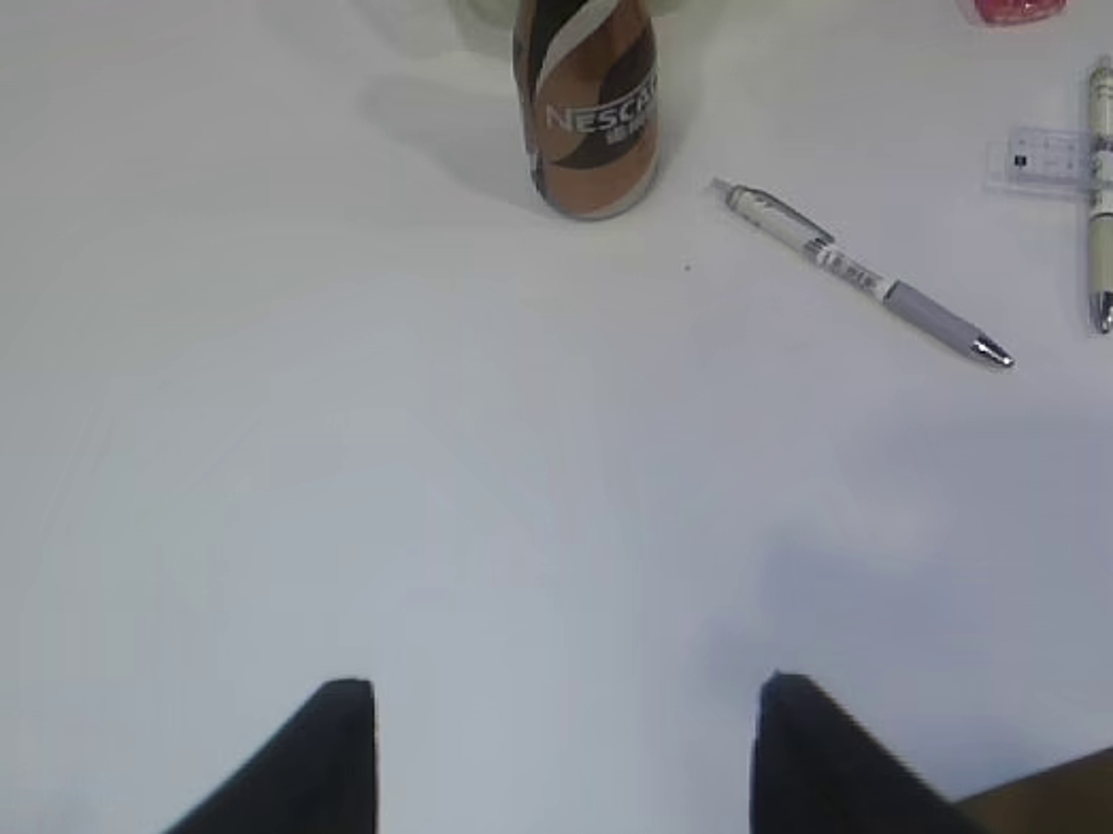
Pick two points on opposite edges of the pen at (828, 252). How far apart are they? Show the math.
Real size: about 14.9 cm
Endpoints: (716, 181), (1011, 367)
Size in pixels = sqrt((1011 - 716)^2 + (367 - 181)^2) = 349 px
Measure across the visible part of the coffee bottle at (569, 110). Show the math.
Real size: about 5.5 cm
Endpoints: (520, 110), (656, 110)
Size in pixels = 656 - 520 = 136 px
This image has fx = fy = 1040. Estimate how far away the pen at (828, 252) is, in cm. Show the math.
Distance = focal length * real size / size in pixels = 1040 * 14.9 / 349 = 44.4 cm
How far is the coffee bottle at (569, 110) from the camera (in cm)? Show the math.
Distance = focal length * real size / size in pixels = 1040 * 5.5 / 136 = 42.1 cm
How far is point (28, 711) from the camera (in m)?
0.392
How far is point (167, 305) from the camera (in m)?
0.469
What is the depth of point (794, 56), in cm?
49.4
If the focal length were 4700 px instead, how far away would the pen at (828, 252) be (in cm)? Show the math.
Distance = focal length * real size / size in pixels = 4700 * 14.9 / 349 = 200.7 cm
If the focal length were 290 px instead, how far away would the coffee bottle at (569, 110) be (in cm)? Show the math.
Distance = focal length * real size / size in pixels = 290 * 5.5 / 136 = 11.7 cm
